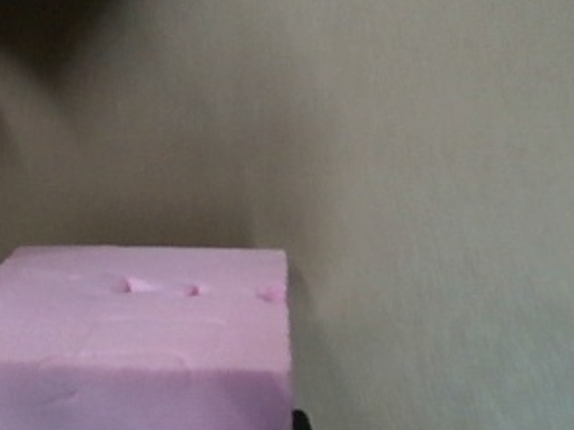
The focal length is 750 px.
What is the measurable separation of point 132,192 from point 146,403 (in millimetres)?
82

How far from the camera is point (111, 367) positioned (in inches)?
4.52

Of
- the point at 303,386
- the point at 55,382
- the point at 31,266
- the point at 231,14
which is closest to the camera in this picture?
the point at 55,382

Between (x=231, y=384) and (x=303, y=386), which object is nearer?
(x=231, y=384)

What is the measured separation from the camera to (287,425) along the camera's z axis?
0.119 metres

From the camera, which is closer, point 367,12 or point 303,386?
point 367,12

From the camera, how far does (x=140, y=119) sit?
184 millimetres

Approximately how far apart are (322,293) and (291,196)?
0.087 feet

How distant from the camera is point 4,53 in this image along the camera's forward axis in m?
0.180

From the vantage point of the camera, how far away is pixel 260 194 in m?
0.189

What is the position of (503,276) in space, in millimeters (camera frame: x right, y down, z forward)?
(52, 15, 194)

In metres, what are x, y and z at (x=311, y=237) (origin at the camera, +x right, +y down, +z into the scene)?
(0.005, 0.005, 0.192)

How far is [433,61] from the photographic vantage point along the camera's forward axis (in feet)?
0.595

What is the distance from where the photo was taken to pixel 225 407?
0.386 ft

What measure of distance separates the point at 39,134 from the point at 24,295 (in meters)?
0.059

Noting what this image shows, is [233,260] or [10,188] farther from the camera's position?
[10,188]

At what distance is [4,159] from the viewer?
0.186m

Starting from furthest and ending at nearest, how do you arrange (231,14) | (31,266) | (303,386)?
(303,386) > (231,14) > (31,266)

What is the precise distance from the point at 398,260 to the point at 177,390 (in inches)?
3.54

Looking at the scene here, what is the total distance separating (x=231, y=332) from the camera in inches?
5.06

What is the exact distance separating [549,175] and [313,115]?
57mm

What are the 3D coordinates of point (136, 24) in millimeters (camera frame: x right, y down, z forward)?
(-37, -47, 178)

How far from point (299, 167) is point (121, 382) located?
0.283 ft
